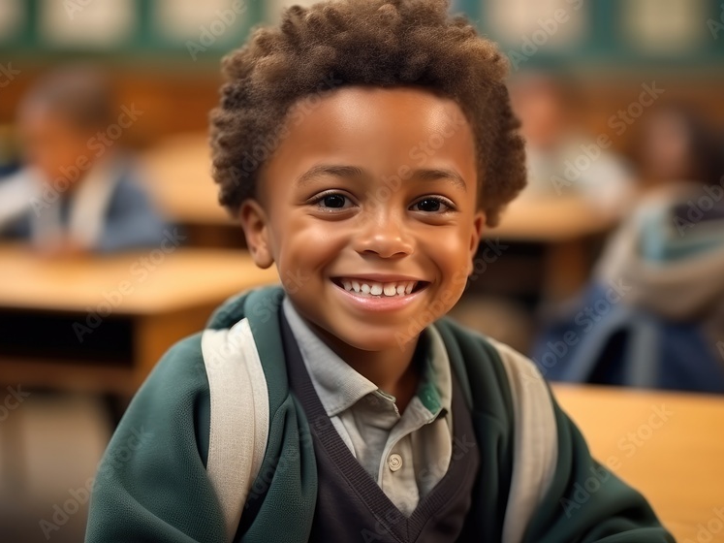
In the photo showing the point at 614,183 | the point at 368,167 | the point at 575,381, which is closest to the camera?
the point at 368,167

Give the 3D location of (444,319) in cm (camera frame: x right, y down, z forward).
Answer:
(10, 6, 120)

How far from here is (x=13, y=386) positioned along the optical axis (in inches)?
104

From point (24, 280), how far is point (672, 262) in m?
1.69

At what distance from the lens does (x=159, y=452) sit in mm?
924

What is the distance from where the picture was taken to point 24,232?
3375 mm

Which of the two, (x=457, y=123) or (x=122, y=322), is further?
(x=122, y=322)

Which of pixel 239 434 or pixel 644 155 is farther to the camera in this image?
pixel 644 155

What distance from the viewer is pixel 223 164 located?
3.60 feet

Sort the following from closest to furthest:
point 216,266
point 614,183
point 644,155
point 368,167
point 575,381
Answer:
point 368,167
point 575,381
point 216,266
point 614,183
point 644,155

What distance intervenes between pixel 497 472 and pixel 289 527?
268 mm

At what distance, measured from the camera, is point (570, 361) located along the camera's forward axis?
103 inches

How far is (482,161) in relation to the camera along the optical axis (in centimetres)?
108

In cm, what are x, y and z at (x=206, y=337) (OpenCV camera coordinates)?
(-16, 7, 104)

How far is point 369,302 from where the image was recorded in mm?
975

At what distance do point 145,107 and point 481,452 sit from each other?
6.04m

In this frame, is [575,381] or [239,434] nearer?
[239,434]

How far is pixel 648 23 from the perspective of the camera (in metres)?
5.86

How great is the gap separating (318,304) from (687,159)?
3.42 m

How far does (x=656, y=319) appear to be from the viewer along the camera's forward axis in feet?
7.76

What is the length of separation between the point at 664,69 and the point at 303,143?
5.38 metres

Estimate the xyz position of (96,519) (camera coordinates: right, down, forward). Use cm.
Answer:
(-25, 23, 91)

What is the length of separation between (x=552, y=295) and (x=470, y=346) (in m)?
3.06
